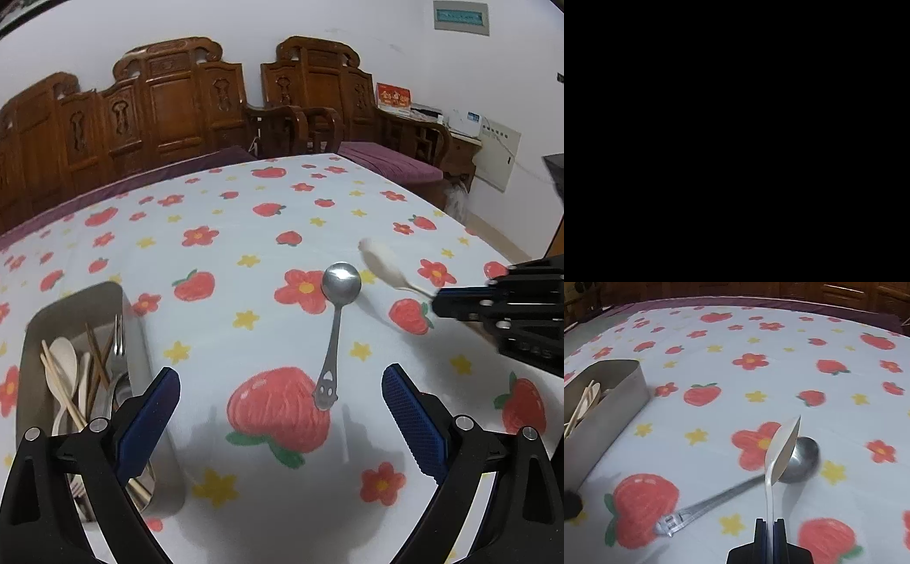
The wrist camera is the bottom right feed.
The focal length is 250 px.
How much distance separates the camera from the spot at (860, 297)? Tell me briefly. 0.983 m or so.
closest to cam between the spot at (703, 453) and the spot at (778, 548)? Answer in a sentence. That would be the spot at (778, 548).
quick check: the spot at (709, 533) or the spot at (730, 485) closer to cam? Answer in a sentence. It looks like the spot at (709, 533) is nearer.
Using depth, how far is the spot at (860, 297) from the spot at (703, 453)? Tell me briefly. About 1.146 m apart.
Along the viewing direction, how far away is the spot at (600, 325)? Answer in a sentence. That's 0.776 m.
